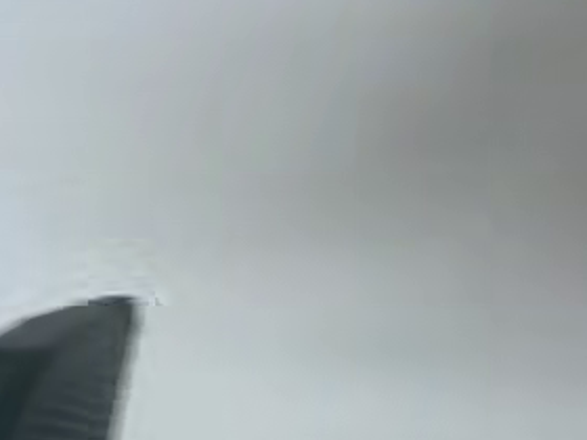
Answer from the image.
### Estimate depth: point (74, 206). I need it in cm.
17

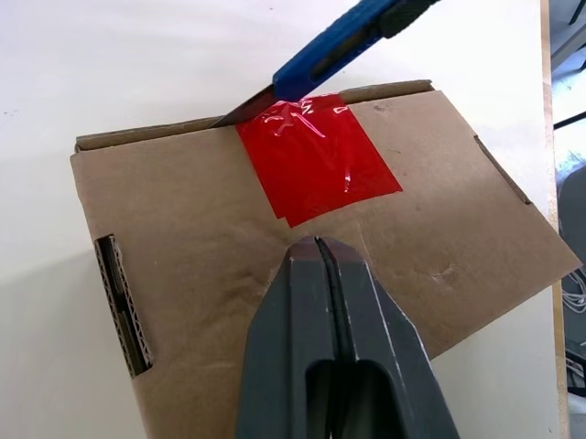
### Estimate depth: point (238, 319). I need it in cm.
9

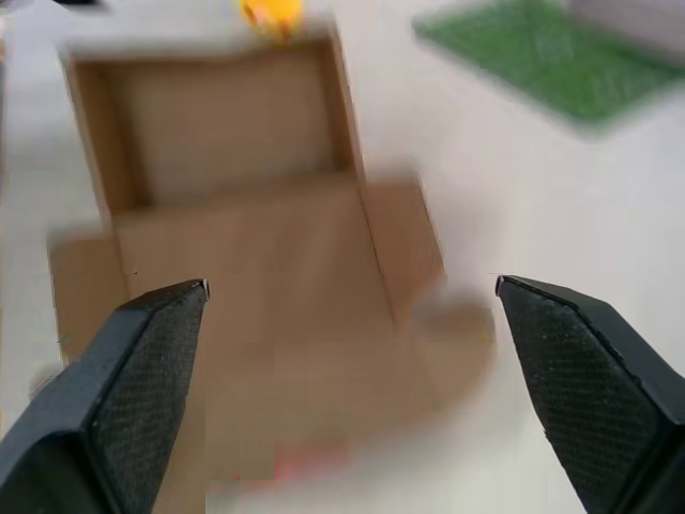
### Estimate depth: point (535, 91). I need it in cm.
38

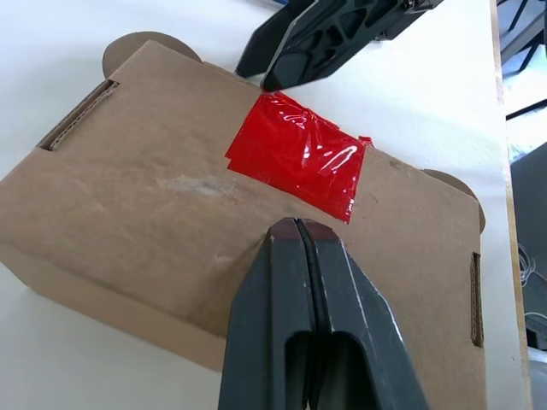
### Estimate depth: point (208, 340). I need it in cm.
9

